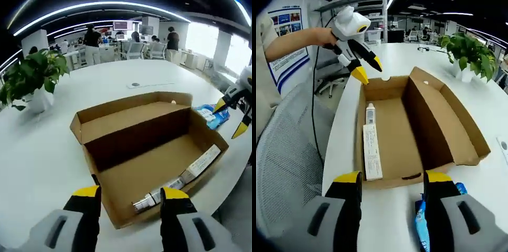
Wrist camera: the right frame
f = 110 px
- distance between the point at (365,148) and the box at (392,142) (millimeters): 92
- the box at (392,142) depth (from camera) (millimeters): 274
- depth reading for the point at (365,148) (millimeters): 201
- closer one (the point at (440,135), the point at (332,93)): point at (440,135)
- farther item, the point at (440,161) vs the point at (341,74): point at (341,74)
- the point at (422,145) vs the point at (427,40) nearer: point at (422,145)
- Distance (the point at (332,93), the point at (427,40)) (millimeters): 5334
